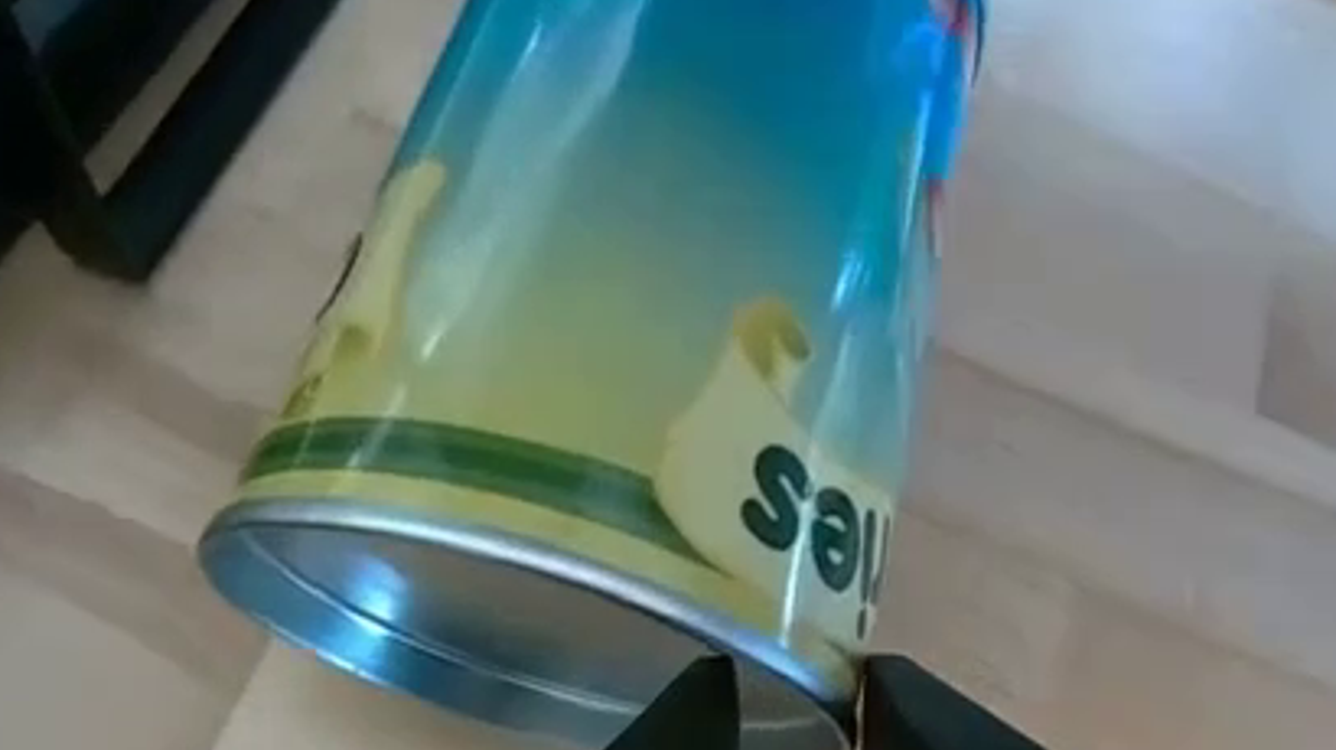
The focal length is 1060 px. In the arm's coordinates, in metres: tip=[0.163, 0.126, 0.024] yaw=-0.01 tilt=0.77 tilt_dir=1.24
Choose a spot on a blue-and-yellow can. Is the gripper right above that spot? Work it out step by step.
Blue-and-yellow can: pixel (650, 278)
Where the gripper would land: (787, 700)
Gap right in the image ≈ -0.020 m
Gap up in the image ≈ 0.035 m
Image right, in the arm's axes = (cos(yaw), sin(yaw)) = (cos(-0.01), sin(-0.01)) = (1.000, -0.010)
Image up, in the arm's axes = (-sin(yaw), cos(yaw)) = (0.010, 1.000)
Move = gap right × image right + gap up × image up = -0.020 × (1.000, -0.010) + 0.035 × (0.010, 1.000) = (-0.020, 0.035) m
Target = tip + move = (0.163, 0.126) + (-0.020, 0.035) = (0.143, 0.161) m
Distance to move = √((-0.020)² + 0.035²) = 0.040 m
Lined up (within 0.02 m)? 0.040 ≥ 0.02, so no
